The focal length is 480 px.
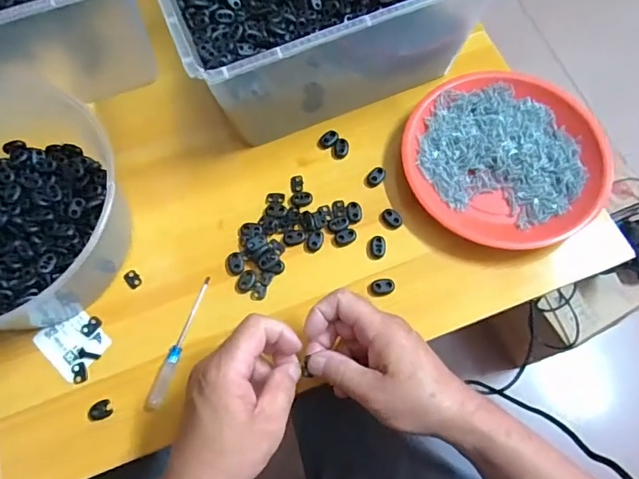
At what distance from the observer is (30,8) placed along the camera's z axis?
1.350 ft

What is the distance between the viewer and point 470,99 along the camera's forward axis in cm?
50.7

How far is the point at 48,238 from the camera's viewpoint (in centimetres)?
45.6

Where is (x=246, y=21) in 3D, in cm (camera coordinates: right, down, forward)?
(-8.2, -24.3, 53.6)

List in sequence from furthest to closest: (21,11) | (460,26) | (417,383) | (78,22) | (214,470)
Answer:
(78,22) > (460,26) > (21,11) > (417,383) > (214,470)

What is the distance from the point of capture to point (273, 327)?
358 millimetres

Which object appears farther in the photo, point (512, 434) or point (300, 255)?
point (300, 255)

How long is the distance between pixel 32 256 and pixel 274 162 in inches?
9.72

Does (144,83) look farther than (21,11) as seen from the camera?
Yes

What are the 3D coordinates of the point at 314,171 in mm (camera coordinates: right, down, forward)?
(-5, -71, 501)

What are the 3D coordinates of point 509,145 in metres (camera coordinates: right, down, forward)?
(0.192, -0.096, 0.486)

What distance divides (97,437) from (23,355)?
10.6 centimetres

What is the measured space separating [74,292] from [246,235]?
17.1 centimetres

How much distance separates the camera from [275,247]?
18.49 inches

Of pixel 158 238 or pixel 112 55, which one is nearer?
pixel 158 238

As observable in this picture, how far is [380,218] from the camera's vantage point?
47.7 centimetres

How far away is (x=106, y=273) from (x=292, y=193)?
19.6 cm

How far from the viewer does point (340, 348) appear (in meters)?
0.401

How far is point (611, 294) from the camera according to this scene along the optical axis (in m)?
0.724

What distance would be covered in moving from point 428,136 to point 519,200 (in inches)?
4.38

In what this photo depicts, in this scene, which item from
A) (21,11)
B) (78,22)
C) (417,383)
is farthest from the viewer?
(78,22)

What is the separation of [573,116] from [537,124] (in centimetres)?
3.4

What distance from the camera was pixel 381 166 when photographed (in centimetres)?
50.5
